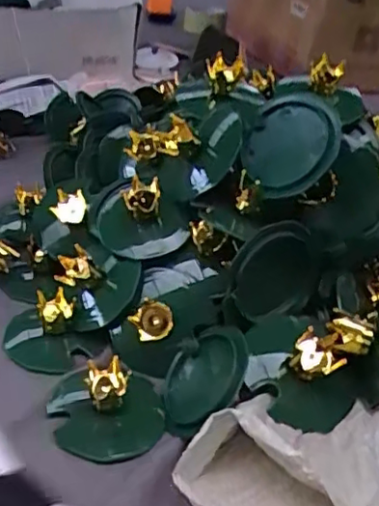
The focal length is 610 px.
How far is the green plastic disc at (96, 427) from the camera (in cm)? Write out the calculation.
Edge pixels: (47, 415), (164, 415)
Actual size ~ 7.7 cm
Apparent size = 164 - 47 = 117 px
Depth = focal length * actual size / apparent size = 610 * 7.7 / 117 = 40.1 cm
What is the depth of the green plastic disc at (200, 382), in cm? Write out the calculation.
Edge pixels: (225, 326), (181, 437)
Actual size ~ 7.7 cm
Apparent size = sqrt((225 - 181)**2 + (437 - 326)**2) = 119 px
Depth = focal length * actual size / apparent size = 610 * 7.7 / 119 = 39.5 cm
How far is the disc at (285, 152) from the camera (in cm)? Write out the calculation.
Edge pixels: (290, 94), (290, 197)
Actual size ~ 7.0 cm
Apparent size = 197 - 94 = 103 px
Depth = focal length * actual size / apparent size = 610 * 7.0 / 103 = 41.5 cm
